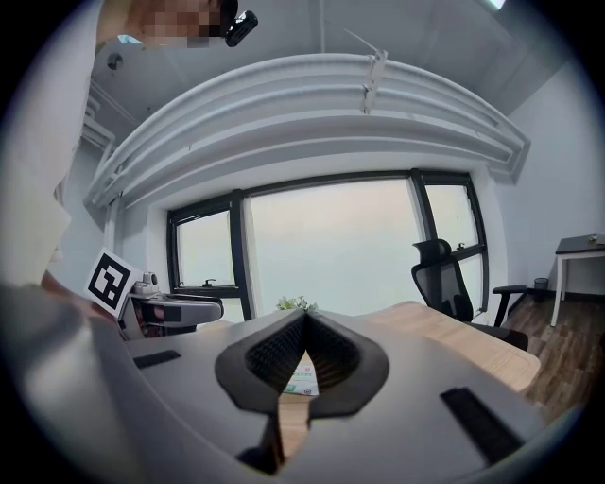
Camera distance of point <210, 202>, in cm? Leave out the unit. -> 117.9
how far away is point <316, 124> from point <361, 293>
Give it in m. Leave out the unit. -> 1.343
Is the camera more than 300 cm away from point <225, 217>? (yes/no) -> no
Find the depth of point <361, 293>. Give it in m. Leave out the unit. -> 1.113
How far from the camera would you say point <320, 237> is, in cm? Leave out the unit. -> 116.2
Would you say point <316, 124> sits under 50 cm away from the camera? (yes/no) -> no
